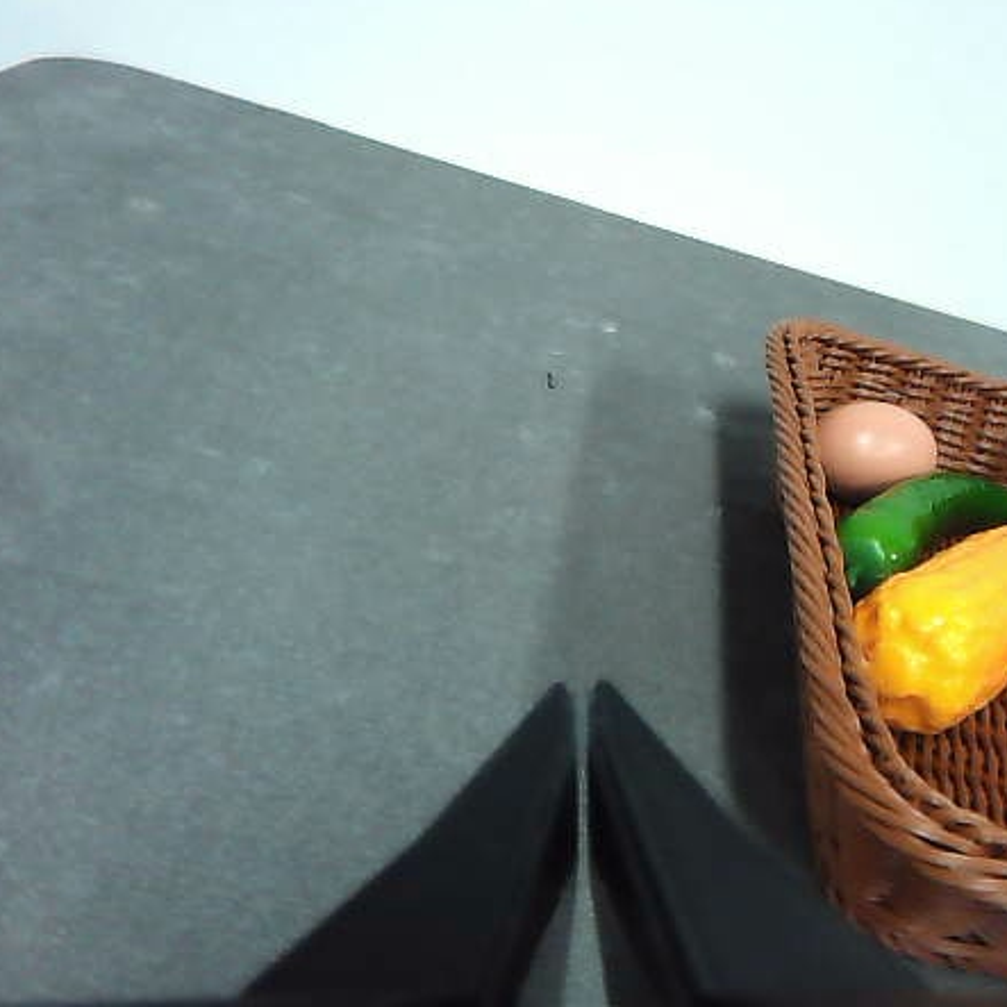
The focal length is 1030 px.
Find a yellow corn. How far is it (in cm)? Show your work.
Pixel: (946, 630)
Opposite edges: (934, 555), (1001, 689)
Size in the image = √((1001 - 934)² + (689 - 555)²) = 150 px
Actual size ≈ 4.4 cm
Distance = focal length × actual size / size in the image = 1030 × 4.4 / 150 = 30.2 cm
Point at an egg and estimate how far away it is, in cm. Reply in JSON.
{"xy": [876, 444], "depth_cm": 42.2}
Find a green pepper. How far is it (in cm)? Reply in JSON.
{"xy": [896, 528], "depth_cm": 37.2}
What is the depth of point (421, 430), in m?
0.41
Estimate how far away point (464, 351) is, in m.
0.48
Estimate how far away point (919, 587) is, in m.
0.31
